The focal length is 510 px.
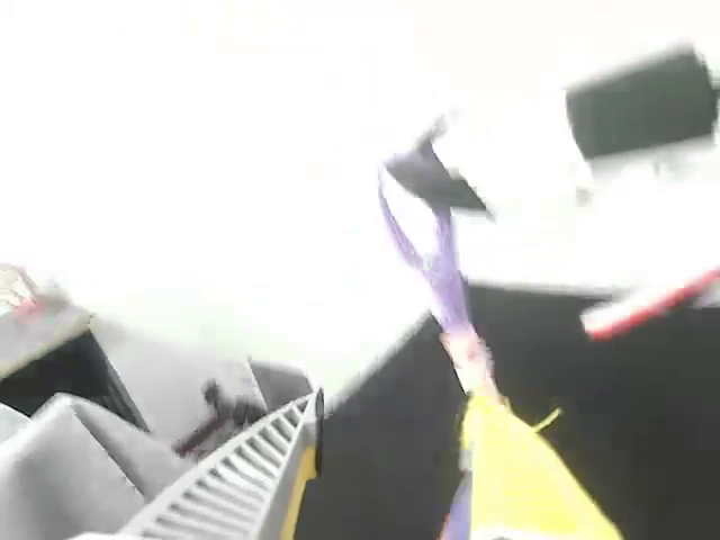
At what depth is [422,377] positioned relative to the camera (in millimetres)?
642

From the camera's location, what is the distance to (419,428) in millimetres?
572

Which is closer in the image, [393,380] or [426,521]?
[426,521]

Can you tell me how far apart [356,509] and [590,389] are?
0.267 m

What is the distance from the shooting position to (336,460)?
57.4 centimetres

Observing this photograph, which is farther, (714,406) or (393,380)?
(393,380)

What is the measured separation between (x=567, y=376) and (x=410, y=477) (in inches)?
7.93

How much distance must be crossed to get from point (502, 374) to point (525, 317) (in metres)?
0.107

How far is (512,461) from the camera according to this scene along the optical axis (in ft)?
0.283

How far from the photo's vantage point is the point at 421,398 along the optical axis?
61.0cm

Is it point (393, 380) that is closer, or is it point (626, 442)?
point (626, 442)

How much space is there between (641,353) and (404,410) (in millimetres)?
263

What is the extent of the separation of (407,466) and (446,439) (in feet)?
0.164

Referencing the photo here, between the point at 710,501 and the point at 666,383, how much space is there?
132mm

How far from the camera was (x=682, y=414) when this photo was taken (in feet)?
1.531

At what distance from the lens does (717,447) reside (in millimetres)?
429

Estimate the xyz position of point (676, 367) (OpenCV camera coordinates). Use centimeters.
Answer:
(32.9, 10.2, 51.4)

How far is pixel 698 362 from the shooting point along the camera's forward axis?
50.9 cm

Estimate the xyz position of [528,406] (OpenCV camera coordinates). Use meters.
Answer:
(0.188, 0.147, 0.536)

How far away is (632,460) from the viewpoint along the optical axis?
446 millimetres

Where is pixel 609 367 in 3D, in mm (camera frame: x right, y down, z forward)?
(277, 108, 545)
